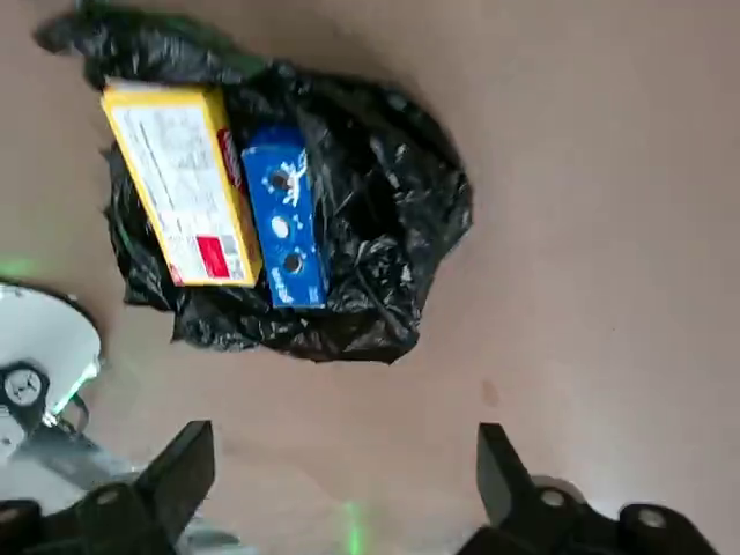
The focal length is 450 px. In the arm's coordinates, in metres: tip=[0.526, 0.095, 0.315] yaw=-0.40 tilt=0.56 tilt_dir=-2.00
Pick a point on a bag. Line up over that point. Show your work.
Bag: at (382, 208)
Spot straight below the gripper: (369, 156)
Offset right in the picture ≈ 0.010 m
Offset up in the picture ≈ -0.041 m
Picture right, in the arm's axes = (cos(yaw), sin(yaw)) = (cos(-0.40), sin(-0.40)) = (0.921, -0.389)
Picture up, in the arm's axes = (-sin(yaw), cos(yaw)) = (0.389, 0.921)
Move = offset right × picture right + offset up × picture up = 0.010 × (0.921, -0.389) + (-0.041) × (0.389, 0.921) = (-0.007, -0.042) m
New position = tip + move = (0.526, 0.095) + (-0.007, -0.042) = (0.519, 0.053) m
Distance to move = √((-0.007)² + (-0.042)²) = 0.043 m
Lined up to begin with (within 0.02 m)? 0.043 ≥ 0.02, so no
